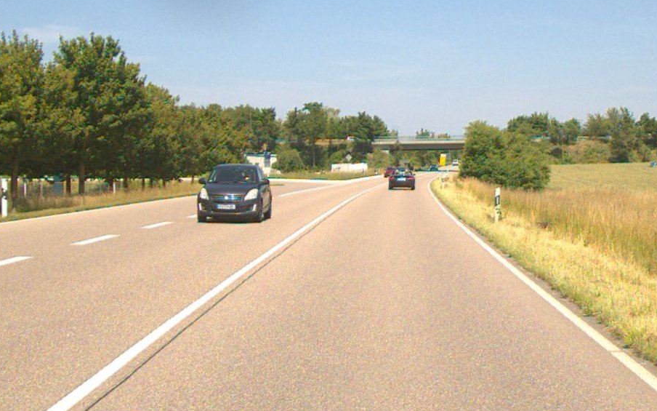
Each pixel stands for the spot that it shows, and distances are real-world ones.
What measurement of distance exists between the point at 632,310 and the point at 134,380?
551 centimetres

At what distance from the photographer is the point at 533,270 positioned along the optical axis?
17237mm

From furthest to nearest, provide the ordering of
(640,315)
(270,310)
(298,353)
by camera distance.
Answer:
1. (270,310)
2. (640,315)
3. (298,353)

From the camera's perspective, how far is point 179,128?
79160 millimetres

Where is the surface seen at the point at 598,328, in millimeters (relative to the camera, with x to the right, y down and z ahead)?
(2592, 1125, 11164)

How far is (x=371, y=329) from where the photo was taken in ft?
36.3

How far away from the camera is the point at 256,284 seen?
49.5ft

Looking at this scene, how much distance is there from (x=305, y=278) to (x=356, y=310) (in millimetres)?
3417

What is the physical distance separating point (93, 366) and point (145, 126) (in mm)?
51646

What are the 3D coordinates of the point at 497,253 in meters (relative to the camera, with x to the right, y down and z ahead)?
(2.97, 0.80, 20.49)

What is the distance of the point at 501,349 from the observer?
10051mm

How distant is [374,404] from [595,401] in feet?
4.83

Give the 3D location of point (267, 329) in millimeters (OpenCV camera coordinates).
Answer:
(-567, 1092, 11024)

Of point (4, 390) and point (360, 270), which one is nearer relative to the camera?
point (4, 390)

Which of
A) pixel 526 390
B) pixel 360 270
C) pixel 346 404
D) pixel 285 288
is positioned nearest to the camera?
pixel 346 404

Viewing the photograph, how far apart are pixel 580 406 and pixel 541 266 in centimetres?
944

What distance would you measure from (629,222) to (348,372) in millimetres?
14315

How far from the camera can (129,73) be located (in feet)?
192

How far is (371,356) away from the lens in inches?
372

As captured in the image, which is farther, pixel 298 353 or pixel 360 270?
pixel 360 270

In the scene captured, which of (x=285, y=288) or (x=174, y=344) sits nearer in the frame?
(x=174, y=344)

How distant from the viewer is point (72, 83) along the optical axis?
161 ft

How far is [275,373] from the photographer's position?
8784 millimetres
